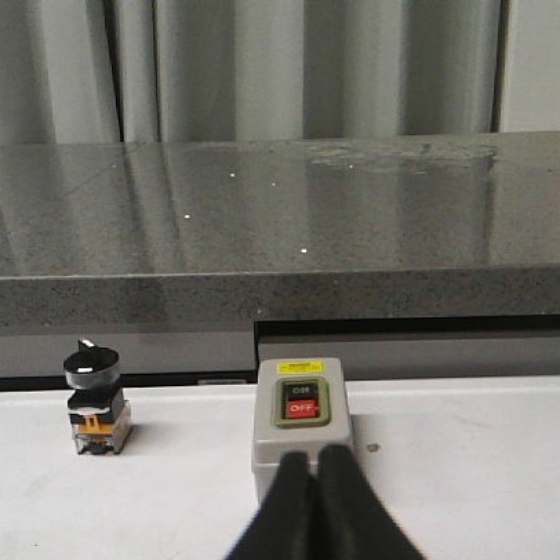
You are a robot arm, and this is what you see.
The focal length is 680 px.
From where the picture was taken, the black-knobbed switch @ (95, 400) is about 44 cm away.
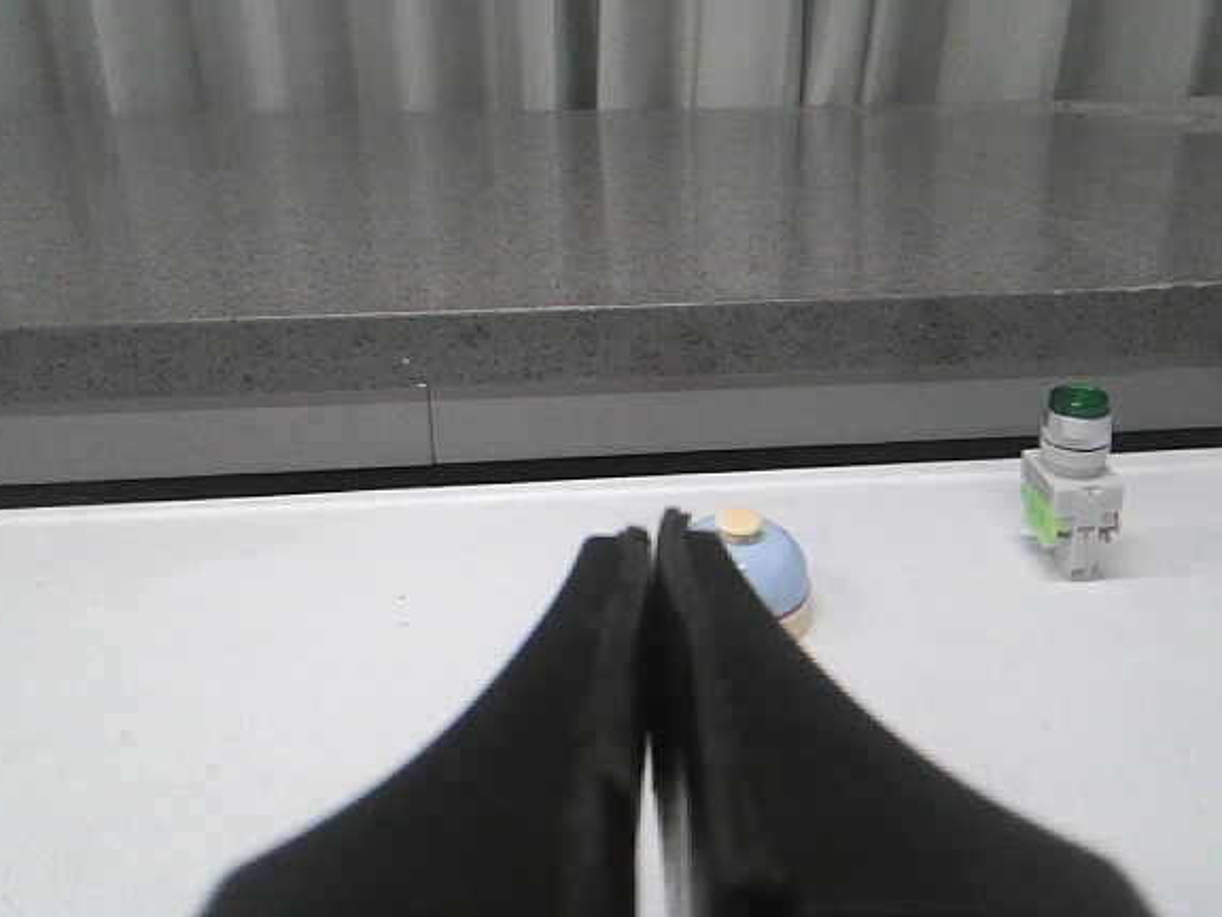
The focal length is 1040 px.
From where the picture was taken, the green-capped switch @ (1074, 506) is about 45 cm away.
